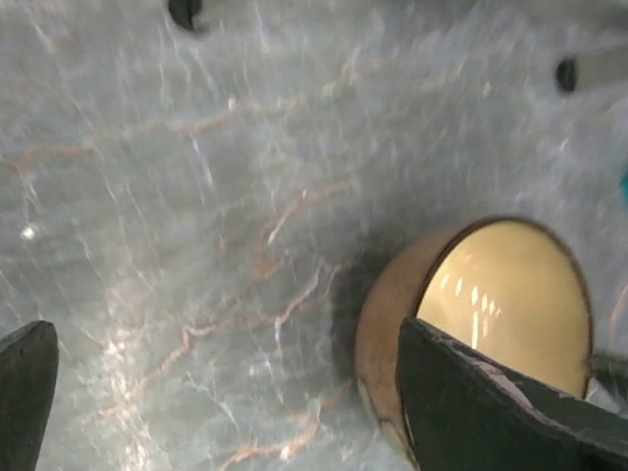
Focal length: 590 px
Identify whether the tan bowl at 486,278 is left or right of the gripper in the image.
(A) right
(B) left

(A) right

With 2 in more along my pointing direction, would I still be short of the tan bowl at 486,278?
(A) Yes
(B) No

(A) Yes

